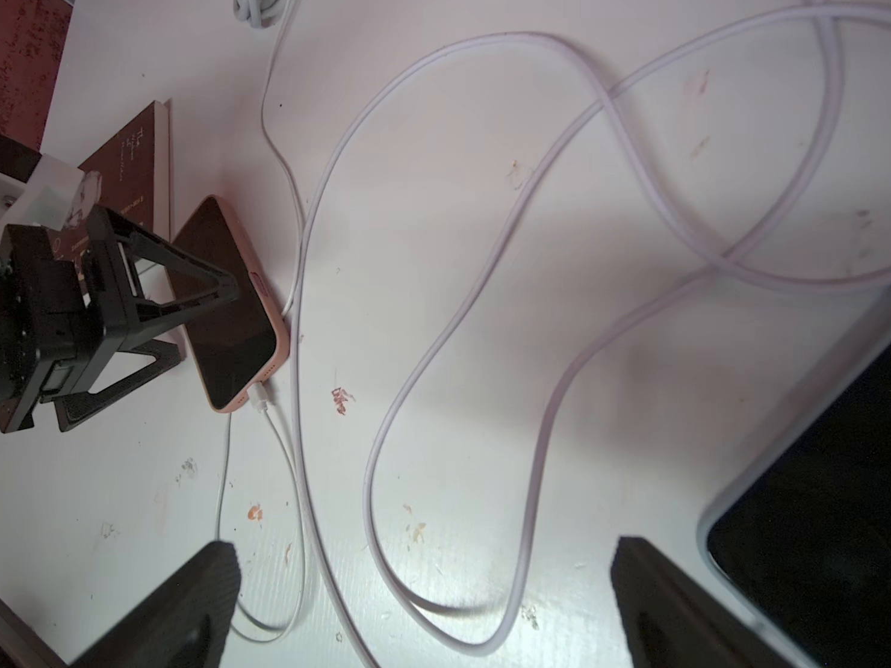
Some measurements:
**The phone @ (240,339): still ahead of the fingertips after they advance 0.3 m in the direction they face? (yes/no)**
No.

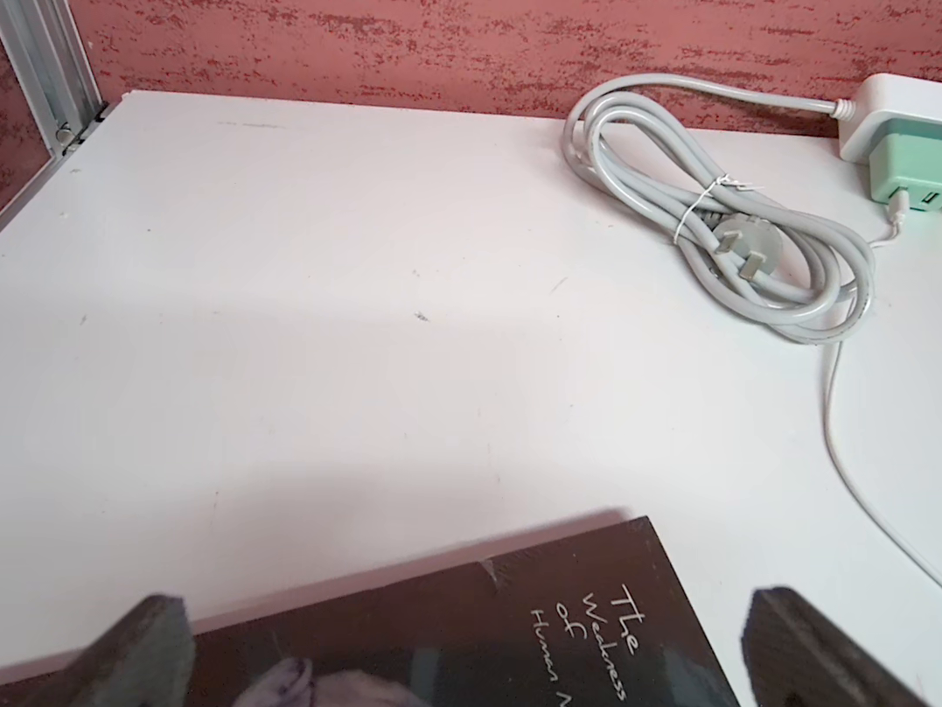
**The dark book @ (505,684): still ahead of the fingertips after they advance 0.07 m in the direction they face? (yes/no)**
No.

